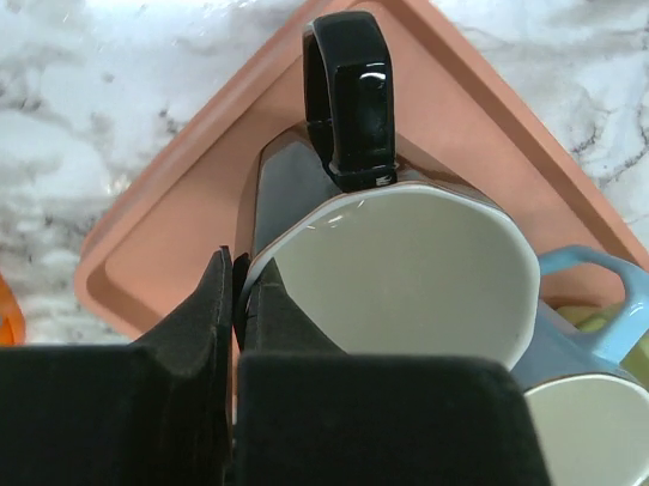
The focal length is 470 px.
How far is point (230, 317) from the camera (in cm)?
9.3
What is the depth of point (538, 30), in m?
0.25
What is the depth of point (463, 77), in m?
0.23
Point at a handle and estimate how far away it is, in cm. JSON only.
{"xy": [346, 58], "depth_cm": 10.7}
